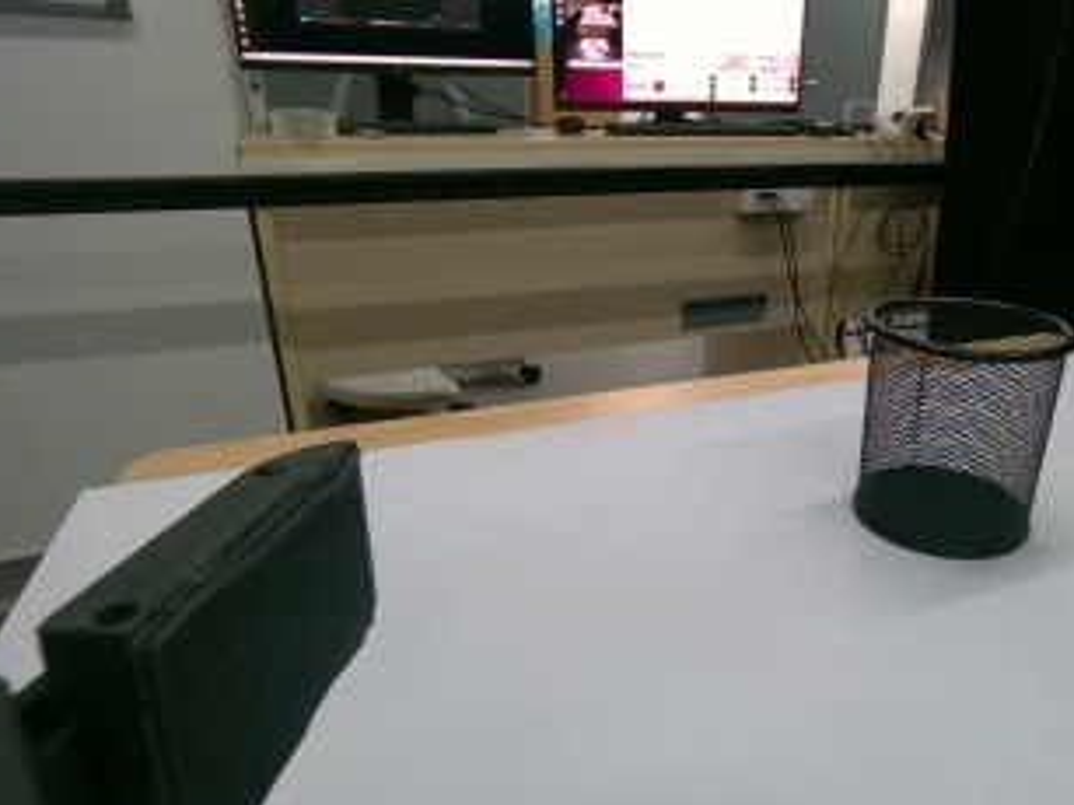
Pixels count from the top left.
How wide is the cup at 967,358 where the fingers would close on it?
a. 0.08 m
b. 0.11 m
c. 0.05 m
a
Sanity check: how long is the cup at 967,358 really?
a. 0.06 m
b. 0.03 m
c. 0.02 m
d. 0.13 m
d
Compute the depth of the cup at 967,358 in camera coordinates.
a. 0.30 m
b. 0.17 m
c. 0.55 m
a
